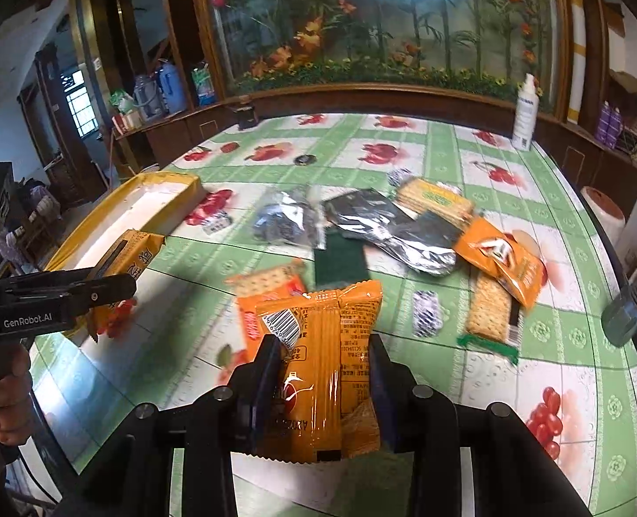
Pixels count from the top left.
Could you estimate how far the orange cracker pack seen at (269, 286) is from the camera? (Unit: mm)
212 millimeters

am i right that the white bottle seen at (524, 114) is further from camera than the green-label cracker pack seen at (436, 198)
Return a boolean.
True

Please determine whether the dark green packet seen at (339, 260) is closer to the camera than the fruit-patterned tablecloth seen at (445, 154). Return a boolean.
True

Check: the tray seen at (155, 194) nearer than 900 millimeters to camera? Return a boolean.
True

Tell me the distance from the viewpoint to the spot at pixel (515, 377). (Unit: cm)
14.4 centimeters

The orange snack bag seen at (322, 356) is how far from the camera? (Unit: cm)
10.3 centimeters

